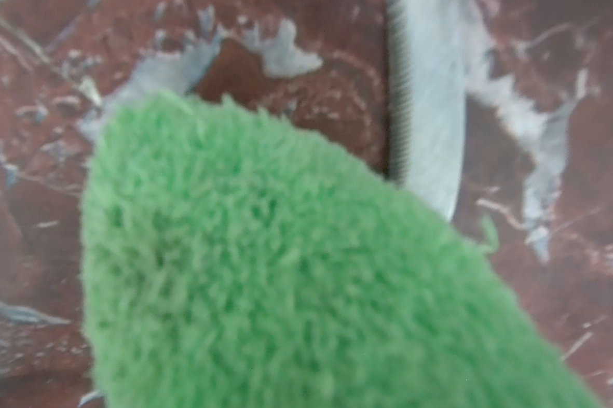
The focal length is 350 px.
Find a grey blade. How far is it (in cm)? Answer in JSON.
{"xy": [429, 85], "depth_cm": 6.9}
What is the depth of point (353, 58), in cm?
6.7
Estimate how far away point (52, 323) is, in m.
0.099
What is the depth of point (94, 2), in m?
0.061
